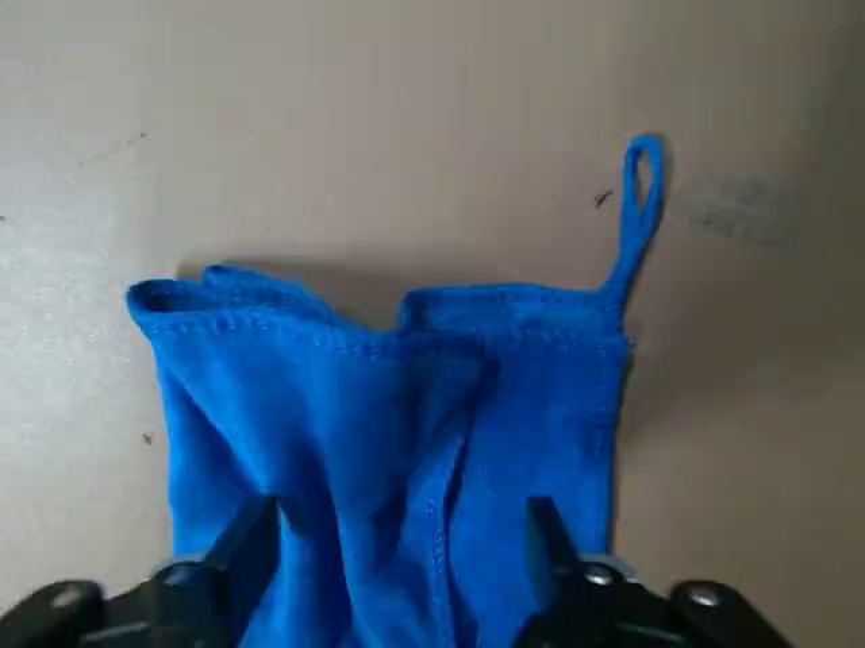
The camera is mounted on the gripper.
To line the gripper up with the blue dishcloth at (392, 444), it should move 0.3 cm left and 2.2 cm up.
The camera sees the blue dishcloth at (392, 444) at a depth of 14.7 cm.
